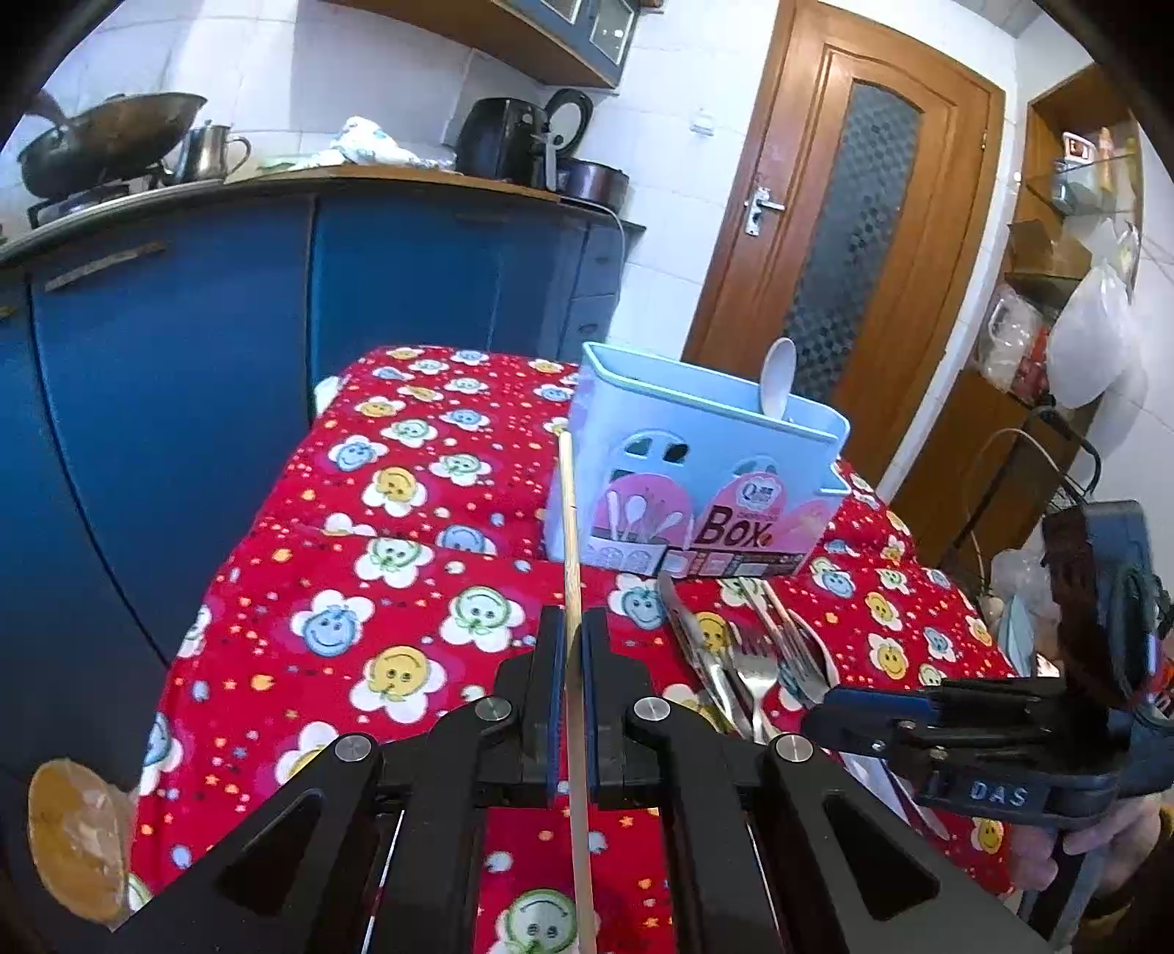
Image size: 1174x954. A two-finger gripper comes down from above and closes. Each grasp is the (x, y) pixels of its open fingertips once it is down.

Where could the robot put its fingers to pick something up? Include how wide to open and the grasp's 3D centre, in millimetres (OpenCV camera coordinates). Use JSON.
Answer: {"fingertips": [[709, 662], [787, 674]], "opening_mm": 47, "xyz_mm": [88, 85, 209]}

